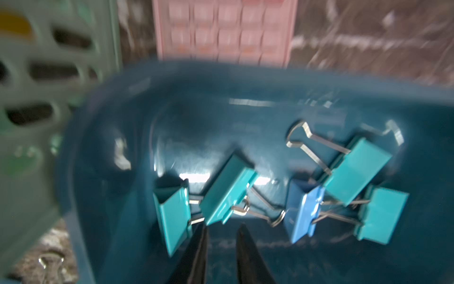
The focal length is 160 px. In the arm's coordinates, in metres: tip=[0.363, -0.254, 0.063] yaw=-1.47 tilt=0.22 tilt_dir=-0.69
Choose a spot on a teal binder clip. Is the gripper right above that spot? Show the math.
Teal binder clip: pixel (226, 193)
Where the gripper would land: (214, 192)
Error right in the image ≈ 0.008 m
Error up in the image ≈ 0.001 m
Image right, in the arm's axes = (cos(yaw), sin(yaw)) = (cos(-1.47), sin(-1.47)) = (0.101, -0.995)
Image up, in the arm's axes = (-sin(yaw), cos(yaw)) = (0.995, 0.101)
Move = error right * image right + error up * image up = 0.008 * (0.101, -0.995) + 0.001 * (0.995, 0.101) = (0.002, -0.008) m
New position = tip + move = (0.363, -0.254) + (0.002, -0.008) = (0.365, -0.262) m
Distance to move = sqrt(0.002^2 + (-0.008)^2) = 0.008 m
Lined up (within 0.02 m)? 0.008 < 0.02, so yes
